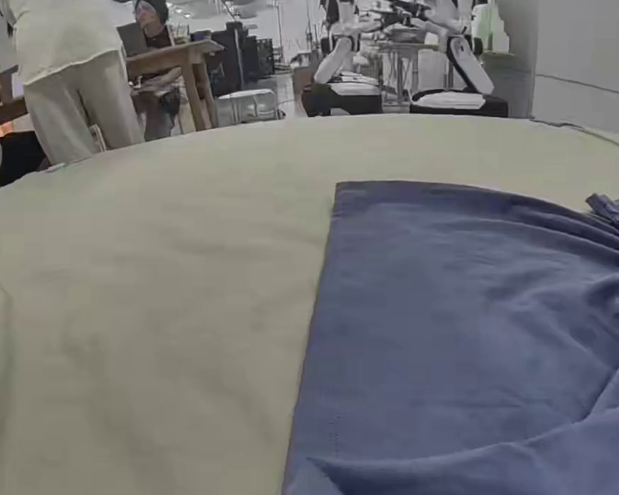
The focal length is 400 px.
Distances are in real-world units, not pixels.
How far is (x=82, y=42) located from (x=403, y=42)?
9.701 ft

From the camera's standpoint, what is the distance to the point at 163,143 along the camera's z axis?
2.781 ft

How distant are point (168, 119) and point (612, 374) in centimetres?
243.3

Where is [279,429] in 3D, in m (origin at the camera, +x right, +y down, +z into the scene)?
(-0.014, 0.078, 0.160)

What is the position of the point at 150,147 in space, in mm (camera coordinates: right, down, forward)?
(-339, -231, 831)

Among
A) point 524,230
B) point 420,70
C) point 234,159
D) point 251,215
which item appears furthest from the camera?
point 420,70

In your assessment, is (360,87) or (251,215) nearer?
(251,215)

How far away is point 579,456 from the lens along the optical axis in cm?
11.3

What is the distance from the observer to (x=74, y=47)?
1.06 metres

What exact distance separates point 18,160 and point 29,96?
0.35 metres

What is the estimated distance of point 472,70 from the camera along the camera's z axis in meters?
2.72

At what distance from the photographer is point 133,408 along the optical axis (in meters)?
0.18

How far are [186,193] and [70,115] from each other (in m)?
1.04

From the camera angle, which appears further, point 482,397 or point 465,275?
point 465,275

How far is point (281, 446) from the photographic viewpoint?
15.2 cm

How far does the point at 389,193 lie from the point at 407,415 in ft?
0.85

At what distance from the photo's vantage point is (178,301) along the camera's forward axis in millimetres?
261

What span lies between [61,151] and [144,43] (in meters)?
0.84

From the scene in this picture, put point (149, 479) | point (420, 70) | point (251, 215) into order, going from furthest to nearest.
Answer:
1. point (420, 70)
2. point (251, 215)
3. point (149, 479)

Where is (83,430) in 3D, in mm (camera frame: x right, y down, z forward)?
(-116, 85, 166)

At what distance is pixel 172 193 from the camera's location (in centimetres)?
49.0

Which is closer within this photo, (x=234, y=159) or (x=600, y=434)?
(x=600, y=434)

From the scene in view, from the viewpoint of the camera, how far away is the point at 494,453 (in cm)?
11.8
